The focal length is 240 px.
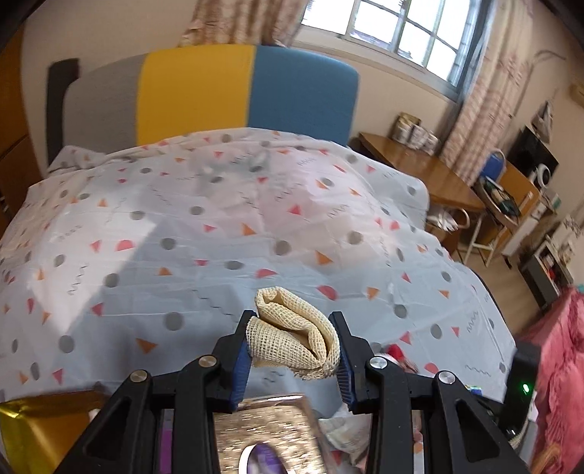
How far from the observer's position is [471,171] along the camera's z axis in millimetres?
1069

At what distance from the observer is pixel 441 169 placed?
3.355 feet

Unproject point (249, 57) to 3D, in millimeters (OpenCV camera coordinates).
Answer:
(-133, -585, 586)

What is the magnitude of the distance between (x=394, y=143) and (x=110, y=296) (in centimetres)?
128.7

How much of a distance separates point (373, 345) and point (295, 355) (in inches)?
11.94

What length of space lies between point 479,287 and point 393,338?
14.04 inches

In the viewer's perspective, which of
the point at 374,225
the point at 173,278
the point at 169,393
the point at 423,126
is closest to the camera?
the point at 169,393

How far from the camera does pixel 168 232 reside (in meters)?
0.423

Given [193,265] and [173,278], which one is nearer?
[173,278]

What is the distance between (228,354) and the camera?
0.250 ft

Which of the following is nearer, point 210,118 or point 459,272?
point 459,272

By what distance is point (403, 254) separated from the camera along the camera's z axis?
491mm

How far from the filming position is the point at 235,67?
0.591 metres

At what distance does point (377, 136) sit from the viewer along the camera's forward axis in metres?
1.091

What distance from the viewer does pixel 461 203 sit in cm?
77.6

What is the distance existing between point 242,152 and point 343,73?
1.572 feet

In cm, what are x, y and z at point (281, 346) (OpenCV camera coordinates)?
(-0.4, 4.5, 8.9)

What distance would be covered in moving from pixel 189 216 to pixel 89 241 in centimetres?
23.0

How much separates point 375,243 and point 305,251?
0.137 m

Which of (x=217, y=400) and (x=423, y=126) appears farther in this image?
(x=423, y=126)

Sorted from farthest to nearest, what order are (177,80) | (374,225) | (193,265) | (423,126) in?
(423,126), (177,80), (374,225), (193,265)

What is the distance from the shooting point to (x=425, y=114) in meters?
1.049

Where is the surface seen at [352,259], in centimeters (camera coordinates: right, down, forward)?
(10.9, 4.0, 41.2)
